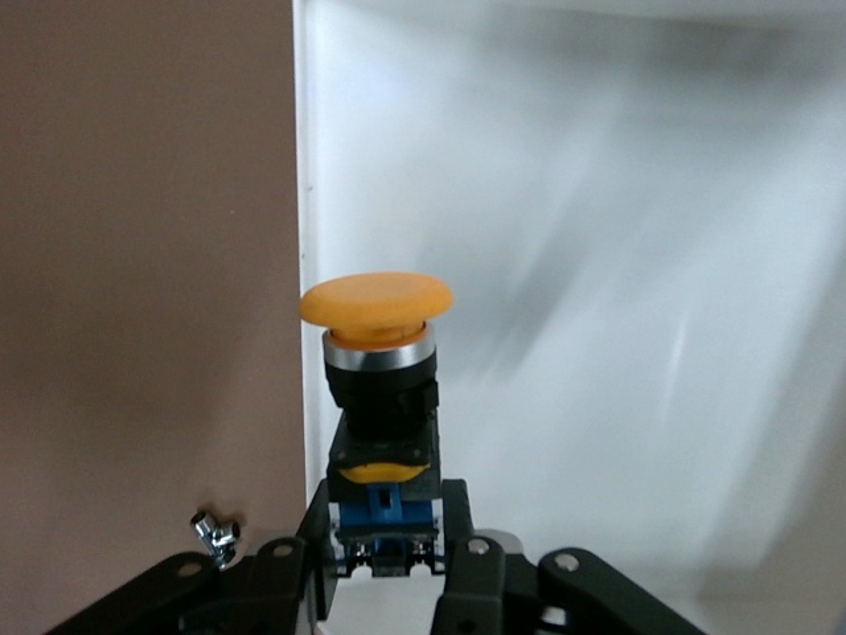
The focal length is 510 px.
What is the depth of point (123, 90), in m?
0.337
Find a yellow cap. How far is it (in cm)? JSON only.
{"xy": [368, 310], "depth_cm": 12.8}
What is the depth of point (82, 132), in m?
0.346
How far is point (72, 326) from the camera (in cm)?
39.8
